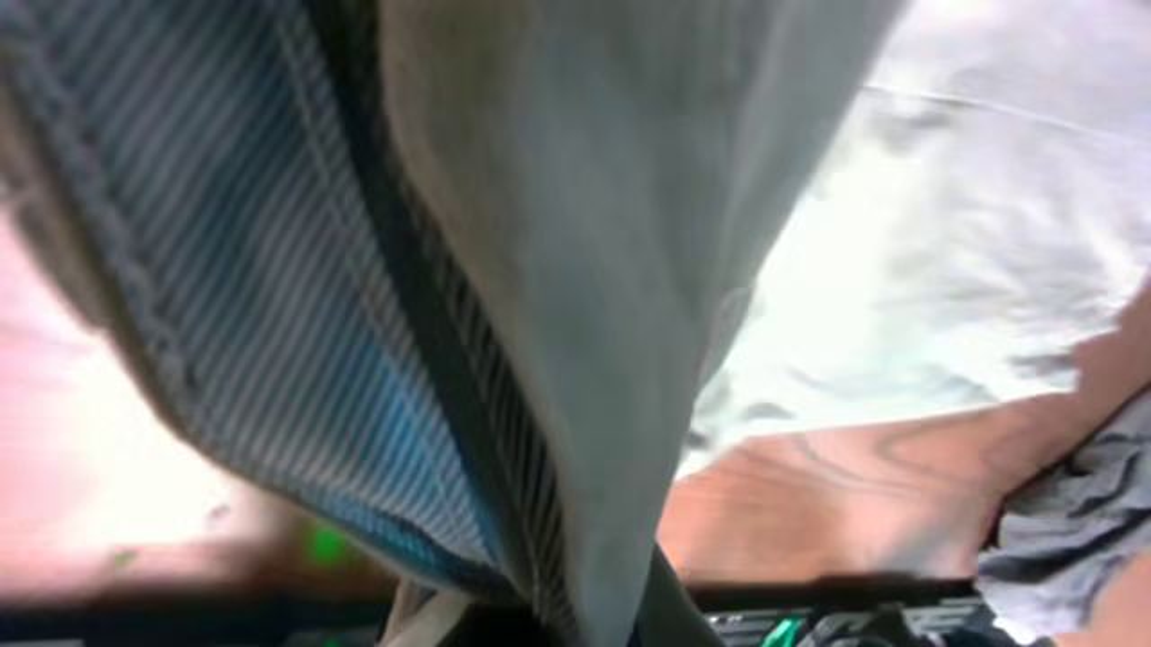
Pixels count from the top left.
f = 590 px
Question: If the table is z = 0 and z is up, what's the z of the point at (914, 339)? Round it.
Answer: Its height is 0.00m.

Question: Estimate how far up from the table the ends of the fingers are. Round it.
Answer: I'd estimate 0.15m.

